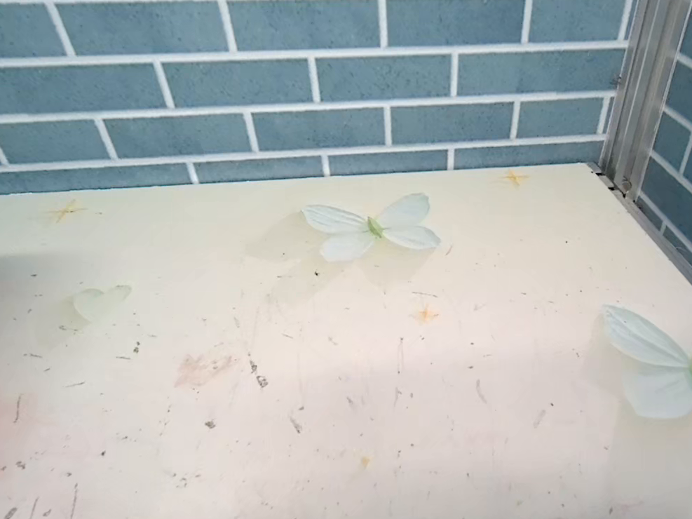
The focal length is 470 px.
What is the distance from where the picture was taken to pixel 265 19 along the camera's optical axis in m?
0.42

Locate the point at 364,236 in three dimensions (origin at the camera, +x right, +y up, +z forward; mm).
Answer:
(17, 15, 368)

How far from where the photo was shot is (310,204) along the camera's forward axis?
0.41 metres

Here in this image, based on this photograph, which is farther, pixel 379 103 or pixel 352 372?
pixel 379 103

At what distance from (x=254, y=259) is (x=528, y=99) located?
0.958 ft

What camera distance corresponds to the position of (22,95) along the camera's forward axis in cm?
46.3

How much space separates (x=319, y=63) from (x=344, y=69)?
0.02 m

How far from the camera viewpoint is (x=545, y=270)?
1.011 feet

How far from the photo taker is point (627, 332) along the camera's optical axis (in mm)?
255

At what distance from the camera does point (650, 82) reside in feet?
1.32

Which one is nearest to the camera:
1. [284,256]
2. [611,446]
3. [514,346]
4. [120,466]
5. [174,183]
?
[611,446]

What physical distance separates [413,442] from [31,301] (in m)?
0.27

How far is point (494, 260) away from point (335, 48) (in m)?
0.23

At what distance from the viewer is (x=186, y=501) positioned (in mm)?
214

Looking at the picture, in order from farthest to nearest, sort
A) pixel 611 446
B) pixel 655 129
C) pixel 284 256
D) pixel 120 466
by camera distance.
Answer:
pixel 655 129, pixel 284 256, pixel 120 466, pixel 611 446

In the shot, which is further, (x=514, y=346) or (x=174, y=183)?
(x=174, y=183)

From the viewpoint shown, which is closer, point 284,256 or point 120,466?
point 120,466

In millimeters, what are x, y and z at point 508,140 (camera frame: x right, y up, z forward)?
(166, 111, 464)

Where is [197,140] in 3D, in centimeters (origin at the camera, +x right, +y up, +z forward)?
(-13.1, 10.0, 48.0)

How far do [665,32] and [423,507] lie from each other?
41.9cm

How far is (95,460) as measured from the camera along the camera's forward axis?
0.783 ft

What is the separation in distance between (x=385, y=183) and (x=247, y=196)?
0.390ft

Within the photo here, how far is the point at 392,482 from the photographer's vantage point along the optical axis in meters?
0.21
